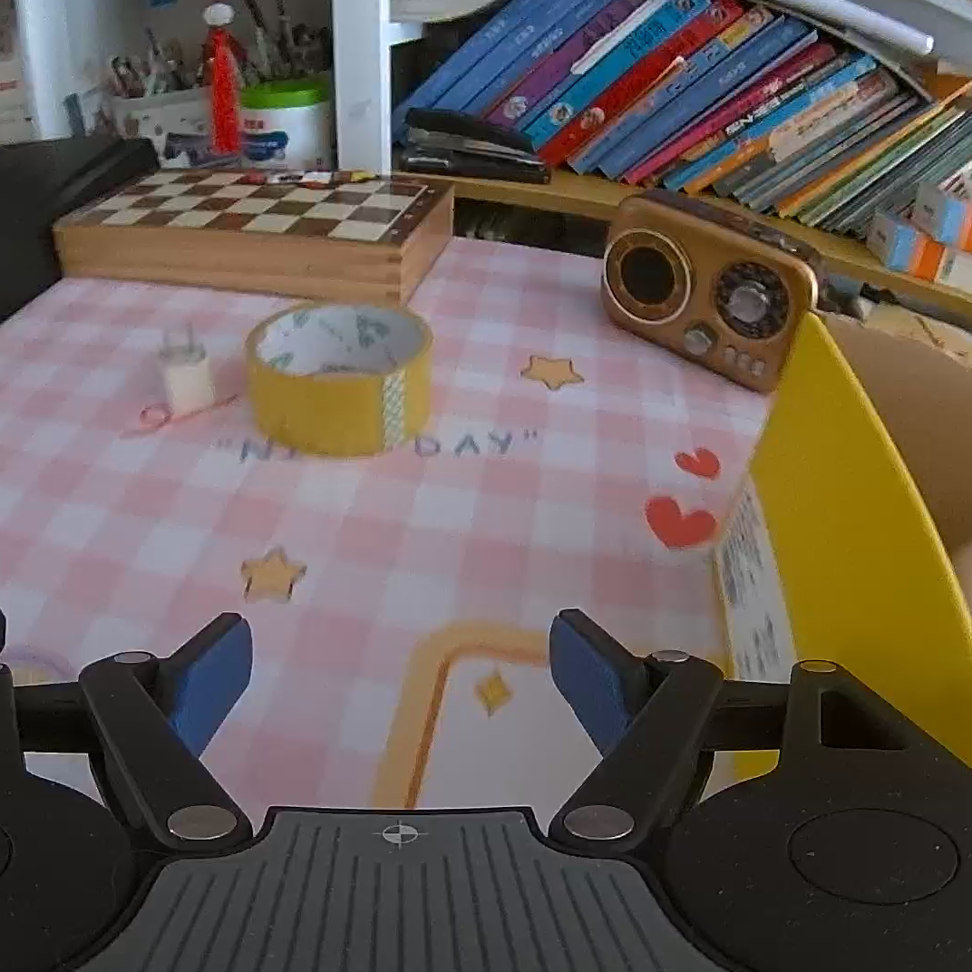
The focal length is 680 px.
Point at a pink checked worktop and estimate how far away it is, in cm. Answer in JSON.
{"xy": [57, 488], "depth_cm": 29.4}
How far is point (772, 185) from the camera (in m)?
0.498
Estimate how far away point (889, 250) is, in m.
0.447
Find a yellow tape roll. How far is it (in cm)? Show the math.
Position in the image: (340, 379)
Edges: (246, 379), (429, 382)
Span in the image = √((429 - 246)² + (382 - 379)²) = 183 px
Actual span ≈ 8.5 cm
Distance from the camera = focal length · actual span / span in the image = 680 · 8.5 / 183 = 31.6 cm
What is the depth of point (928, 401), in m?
0.197
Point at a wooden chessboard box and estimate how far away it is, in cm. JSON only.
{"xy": [257, 225], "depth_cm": 42.1}
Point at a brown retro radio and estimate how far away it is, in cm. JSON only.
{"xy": [710, 311], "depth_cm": 35.6}
